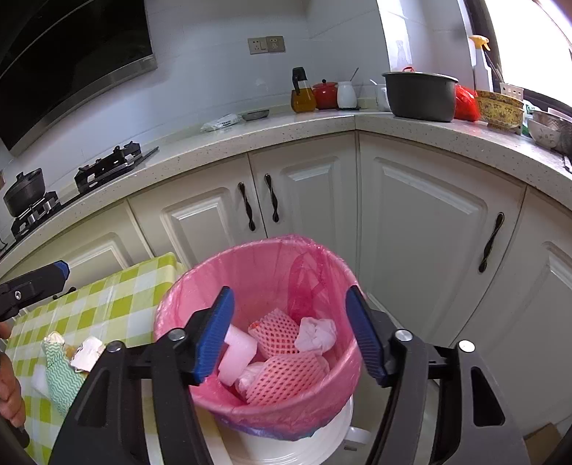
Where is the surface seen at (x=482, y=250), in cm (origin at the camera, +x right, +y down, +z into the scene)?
(36.7, 3.3, 30.2)

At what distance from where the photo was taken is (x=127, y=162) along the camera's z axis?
1.740 ft

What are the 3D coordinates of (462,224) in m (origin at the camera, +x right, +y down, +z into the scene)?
(0.338, -0.017, 0.336)

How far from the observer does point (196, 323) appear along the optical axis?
85mm

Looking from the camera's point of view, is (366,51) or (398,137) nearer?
(398,137)

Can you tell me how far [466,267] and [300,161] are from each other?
1.488 feet

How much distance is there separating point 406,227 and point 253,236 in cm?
39.2

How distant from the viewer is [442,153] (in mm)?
327

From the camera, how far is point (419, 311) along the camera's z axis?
535 millimetres

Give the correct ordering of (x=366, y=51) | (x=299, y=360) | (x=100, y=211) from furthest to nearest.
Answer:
(x=366, y=51), (x=100, y=211), (x=299, y=360)

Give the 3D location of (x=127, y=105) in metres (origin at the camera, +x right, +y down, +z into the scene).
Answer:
(-0.697, -0.558, 0.690)

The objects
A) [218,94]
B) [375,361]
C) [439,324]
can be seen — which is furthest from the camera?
[218,94]

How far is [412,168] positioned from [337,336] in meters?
0.372

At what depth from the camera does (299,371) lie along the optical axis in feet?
0.847

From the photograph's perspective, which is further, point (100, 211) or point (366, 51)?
point (366, 51)

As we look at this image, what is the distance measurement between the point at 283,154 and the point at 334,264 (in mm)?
336

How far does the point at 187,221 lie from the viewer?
493mm

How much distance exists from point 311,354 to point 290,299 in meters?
0.110

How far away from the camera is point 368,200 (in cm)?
62.0

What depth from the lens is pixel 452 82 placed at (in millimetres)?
290

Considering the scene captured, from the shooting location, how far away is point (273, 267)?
33.8 centimetres

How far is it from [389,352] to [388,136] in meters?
0.503

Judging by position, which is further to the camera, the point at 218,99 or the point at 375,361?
the point at 218,99
